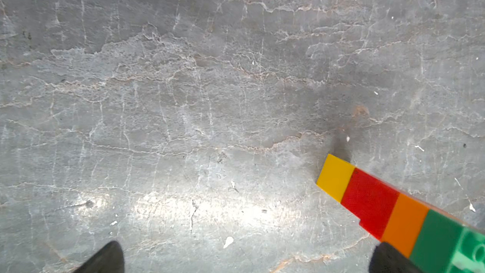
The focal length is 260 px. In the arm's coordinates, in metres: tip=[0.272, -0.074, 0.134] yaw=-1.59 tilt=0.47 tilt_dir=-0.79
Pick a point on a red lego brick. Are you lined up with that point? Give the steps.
Red lego brick: at (371, 197)
Spot straight below the gripper: (198, 149)
Offset right in the image ≈ 0.110 m
Offset up in the image ≈ -0.024 m
Image right, in the arm's axes = (cos(yaw), sin(yaw)) = (cos(-1.59), sin(-1.59)) = (-0.019, -1.000)
Image up, in the arm's axes = (-sin(yaw), cos(yaw)) = (1.000, -0.019)
Move = offset right × image right + offset up × image up = 0.110 × (-0.019, -1.000) + (-0.024) × (1.000, -0.019) = (-0.026, -0.110) m
Target = tip + move = (0.272, -0.074) + (-0.026, -0.110) = (0.246, -0.184) m
Length of the move = √((-0.026)² + (-0.110)²) = 0.113 m
Lined up (within 0.02 m)? 0.113 ≥ 0.02, so no
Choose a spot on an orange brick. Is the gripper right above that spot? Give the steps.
Orange brick: at (409, 211)
Spot straight below the gripper: (198, 149)
Offset right in the image ≈ 0.107 m
Offset up in the image ≈ -0.017 m
Image right, in the arm's axes = (cos(yaw), sin(yaw)) = (cos(-1.59), sin(-1.59)) = (-0.019, -1.000)
Image up, in the arm's axes = (-sin(yaw), cos(yaw)) = (1.000, -0.019)
Move = offset right × image right + offset up × image up = 0.107 × (-0.019, -1.000) + (-0.017) × (1.000, -0.019) = (-0.019, -0.107) m
Target = tip + move = (0.272, -0.074) + (-0.019, -0.107) = (0.253, -0.181) m
Length of the move = √((-0.019)² + (-0.107)²) = 0.109 m
Lined up (within 0.02 m)? 0.109 ≥ 0.02, so no
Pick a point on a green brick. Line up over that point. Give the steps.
Green brick: at (483, 270)
Spot straight below the gripper: (198, 149)
Offset right in the image ≈ 0.118 m
Offset up in the image ≈ -0.031 m
Image right, in the arm's axes = (cos(yaw), sin(yaw)) = (cos(-1.59), sin(-1.59)) = (-0.019, -1.000)
Image up, in the arm's axes = (-sin(yaw), cos(yaw)) = (1.000, -0.019)
Move = offset right × image right + offset up × image up = 0.118 × (-0.019, -1.000) + (-0.031) × (1.000, -0.019) = (-0.033, -0.117) m
Target = tip + move = (0.272, -0.074) + (-0.033, -0.117) = (0.239, -0.191) m
Length of the move = √((-0.033)² + (-0.117)²) = 0.122 m
Already lined up (within 0.02 m)? 0.122 ≥ 0.02, so no
